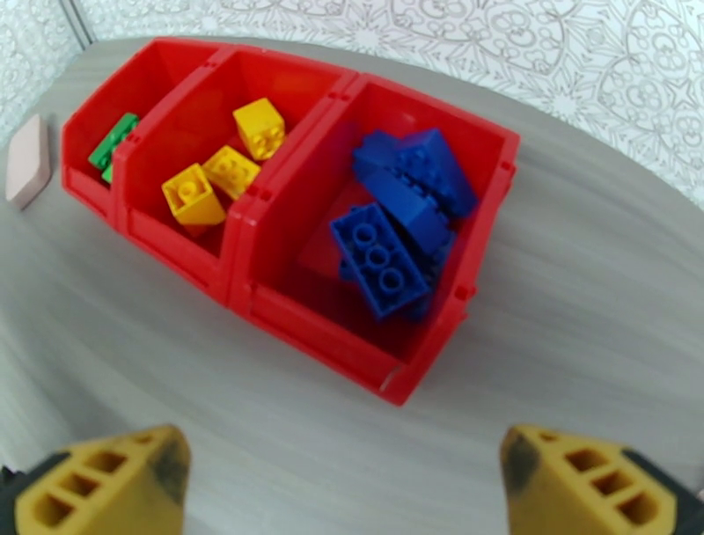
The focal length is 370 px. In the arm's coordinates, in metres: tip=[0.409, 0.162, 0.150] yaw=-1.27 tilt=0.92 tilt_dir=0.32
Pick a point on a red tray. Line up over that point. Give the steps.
Red tray: pixel (269, 262)
Spot straight below the gripper: (360, 441)
Gap right in the picture ≈ -0.052 m
Gap up in the picture ≈ 0.105 m
Picture right, in the arm's axes = (cos(yaw), sin(yaw)) = (cos(-1.27), sin(-1.27)) = (0.296, -0.955)
Picture up, in the arm's axes = (-sin(yaw), cos(yaw)) = (0.955, 0.296)
Move = gap right × picture right + gap up × picture up = -0.052 × (0.296, -0.955) + 0.105 × (0.955, 0.296) = (0.085, 0.081) m
Target = tip + move = (0.409, 0.162) + (0.085, 0.081) = (0.494, 0.243) m
Distance to move = √(0.085² + 0.081²) = 0.117 m
Lined up before moving (within 0.02 m)? 0.117 ≥ 0.02, so no
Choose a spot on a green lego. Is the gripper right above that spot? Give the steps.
Green lego: pixel (101, 157)
Spot straight below the gripper: (360, 441)
Gap right in the picture ≈ -0.238 m
Gap up in the picture ≈ 0.224 m
Picture right, in the arm's axes = (cos(yaw), sin(yaw)) = (cos(-1.27), sin(-1.27)) = (0.296, -0.955)
Picture up, in the arm's axes = (-sin(yaw), cos(yaw)) = (0.955, 0.296)
Move = gap right × picture right + gap up × picture up = -0.238 × (0.296, -0.955) + 0.224 × (0.955, 0.296) = (0.143, 0.294) m
Target = tip + move = (0.409, 0.162) + (0.143, 0.294) = (0.552, 0.456) m
Distance to move = √(0.143² + 0.294²) = 0.327 m
Lined up (within 0.02 m)? 0.327 ≥ 0.02, so no
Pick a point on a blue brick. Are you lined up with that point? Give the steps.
Blue brick: pixel (385, 270)
Spot straight below the gripper: (360, 441)
Gap right in the picture ≈ 0.016 m
Gap up in the picture ≈ 0.096 m
Picture right, in the arm's axes = (cos(yaw), sin(yaw)) = (cos(-1.27), sin(-1.27)) = (0.296, -0.955)
Picture up, in the arm's axes = (-sin(yaw), cos(yaw)) = (0.955, 0.296)
Move = gap right × picture right + gap up × picture up = 0.016 × (0.296, -0.955) + 0.096 × (0.955, 0.296) = (0.096, 0.013) m
Target = tip + move = (0.409, 0.162) + (0.096, 0.013) = (0.505, 0.175) m
Distance to move = √(0.096² + 0.013²) = 0.097 m
Lined up (within 0.02 m)? 0.097 ≥ 0.02, so no
